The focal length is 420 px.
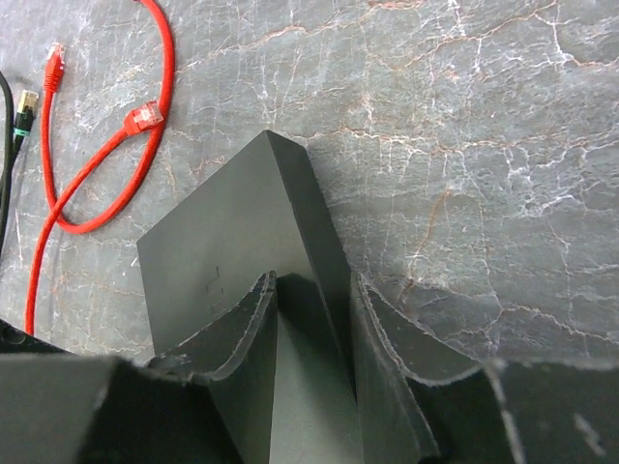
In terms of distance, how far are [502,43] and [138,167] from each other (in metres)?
0.218

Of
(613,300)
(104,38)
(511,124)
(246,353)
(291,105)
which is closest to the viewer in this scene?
(246,353)

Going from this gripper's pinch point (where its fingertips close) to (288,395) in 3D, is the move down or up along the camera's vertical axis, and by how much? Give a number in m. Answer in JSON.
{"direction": "down", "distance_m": 0.039}

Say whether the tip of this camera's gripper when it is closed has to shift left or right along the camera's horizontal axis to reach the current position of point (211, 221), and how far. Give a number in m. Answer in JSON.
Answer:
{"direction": "left", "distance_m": 0.044}

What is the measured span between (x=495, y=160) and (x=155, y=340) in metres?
0.166

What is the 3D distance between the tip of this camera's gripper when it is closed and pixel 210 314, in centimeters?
5.1

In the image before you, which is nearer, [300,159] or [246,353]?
[246,353]

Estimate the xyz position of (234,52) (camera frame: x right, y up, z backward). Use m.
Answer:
(-0.041, 0.098, -0.230)

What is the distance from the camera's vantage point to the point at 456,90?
0.148 m

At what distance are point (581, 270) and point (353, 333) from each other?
0.223 feet

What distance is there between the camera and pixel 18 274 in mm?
388

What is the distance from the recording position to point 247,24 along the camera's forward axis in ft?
0.741

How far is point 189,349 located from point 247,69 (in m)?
0.178

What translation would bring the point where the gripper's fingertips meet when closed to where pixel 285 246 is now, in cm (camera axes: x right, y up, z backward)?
(-1.1, 1.2, 0.0)

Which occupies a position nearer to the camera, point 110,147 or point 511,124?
point 511,124

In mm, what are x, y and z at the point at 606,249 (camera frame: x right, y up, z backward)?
(84, -5, -114)

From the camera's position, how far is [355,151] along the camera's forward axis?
17.2cm

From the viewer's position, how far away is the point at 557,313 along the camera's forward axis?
120 millimetres

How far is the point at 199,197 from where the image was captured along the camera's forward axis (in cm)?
18.7

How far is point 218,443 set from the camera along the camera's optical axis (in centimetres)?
6.0

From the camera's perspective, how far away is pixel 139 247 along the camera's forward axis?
0.709 feet

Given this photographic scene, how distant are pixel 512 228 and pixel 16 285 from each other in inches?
16.74

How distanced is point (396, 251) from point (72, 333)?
0.872 ft

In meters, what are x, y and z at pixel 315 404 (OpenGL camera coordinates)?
(0.002, -0.057, -0.137)

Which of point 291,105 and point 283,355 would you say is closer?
point 283,355

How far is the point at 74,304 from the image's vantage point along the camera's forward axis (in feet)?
1.020

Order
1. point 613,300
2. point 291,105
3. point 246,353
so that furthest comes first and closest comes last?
point 291,105 → point 613,300 → point 246,353
